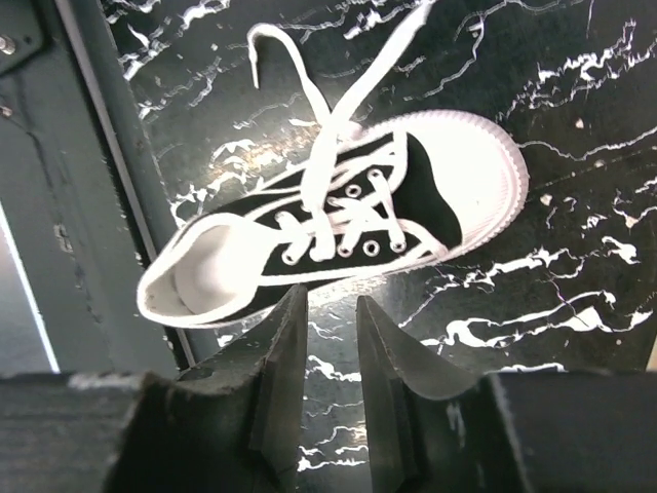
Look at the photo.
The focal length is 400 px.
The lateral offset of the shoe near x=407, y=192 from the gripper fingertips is 4.5 centimetres to the right.
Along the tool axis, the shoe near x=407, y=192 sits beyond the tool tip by 9.2 centimetres.
